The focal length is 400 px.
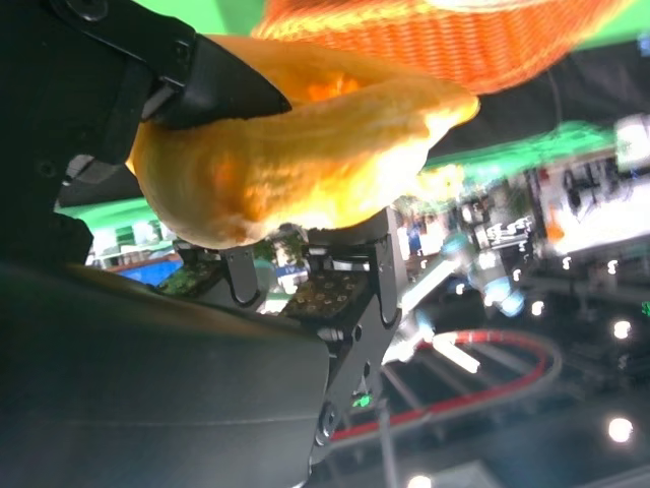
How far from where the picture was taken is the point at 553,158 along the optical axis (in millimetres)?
1052

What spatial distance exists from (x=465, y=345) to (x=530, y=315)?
36.78 inches

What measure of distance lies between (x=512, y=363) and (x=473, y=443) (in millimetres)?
1464

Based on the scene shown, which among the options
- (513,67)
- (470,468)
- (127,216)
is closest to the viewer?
(513,67)

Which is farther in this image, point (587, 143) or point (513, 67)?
point (587, 143)

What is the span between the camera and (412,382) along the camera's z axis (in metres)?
4.67

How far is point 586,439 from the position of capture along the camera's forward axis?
118.21 inches

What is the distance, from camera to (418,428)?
3.77 metres

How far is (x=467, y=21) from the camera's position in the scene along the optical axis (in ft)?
1.31

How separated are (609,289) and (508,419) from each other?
2.20 m

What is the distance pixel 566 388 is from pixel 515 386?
1.488 feet

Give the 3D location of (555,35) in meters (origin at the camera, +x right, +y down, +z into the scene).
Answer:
(0.220, -0.205, 0.384)

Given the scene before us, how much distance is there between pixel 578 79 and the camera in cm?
87.9

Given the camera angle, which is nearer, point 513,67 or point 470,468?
point 513,67

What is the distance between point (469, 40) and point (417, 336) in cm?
142.9

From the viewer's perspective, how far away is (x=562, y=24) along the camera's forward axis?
0.38 metres

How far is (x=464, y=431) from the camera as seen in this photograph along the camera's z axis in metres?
3.68

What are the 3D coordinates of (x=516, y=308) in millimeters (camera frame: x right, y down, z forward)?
(562, 199, 1190)

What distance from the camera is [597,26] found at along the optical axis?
360 millimetres

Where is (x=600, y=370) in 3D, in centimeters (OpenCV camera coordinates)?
(268.3, 127.1, 387.8)

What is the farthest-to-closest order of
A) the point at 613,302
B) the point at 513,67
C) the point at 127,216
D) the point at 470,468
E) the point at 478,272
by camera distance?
the point at 613,302 → the point at 470,468 → the point at 478,272 → the point at 127,216 → the point at 513,67

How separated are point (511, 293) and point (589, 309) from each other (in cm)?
433.3
